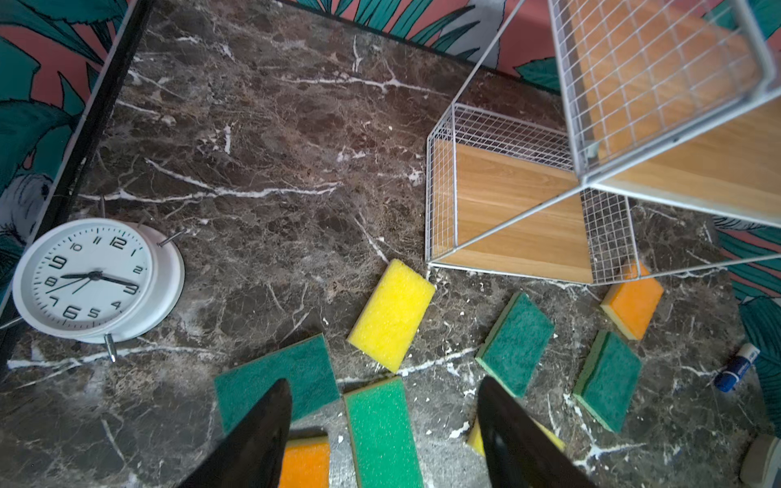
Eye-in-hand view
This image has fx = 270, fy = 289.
<question>which way should the gripper go, right or left, to give the yellow sponge near column 391, row 316 more room?</question>
<answer>left</answer>
<question>As seen in this image, should the gripper go up or down to move toward the orange sponge near column 307, row 453?</question>
<answer>down</answer>
<question>Should the robot shift its gripper right or left to close the space between the gripper and the white alarm clock?</question>
<answer>left</answer>
<question>To withdraw sideways from the orange sponge near column 307, row 453, should the gripper move to the left or to the right?</question>
<answer>right</answer>
<question>Judging by the image, which way, down or up, should the white alarm clock go to reach the green sponge near column 378, row 415?</question>
<answer>down</answer>
<question>For the green sponge near column 378, row 415 to end up at the white alarm clock, does it shift right or left?</question>
<answer>left</answer>
<question>To bring the green sponge near column 378, row 415 over to the yellow sponge near column 391, row 316, does the robot need to move it down or up in the image?</question>
<answer>up</answer>
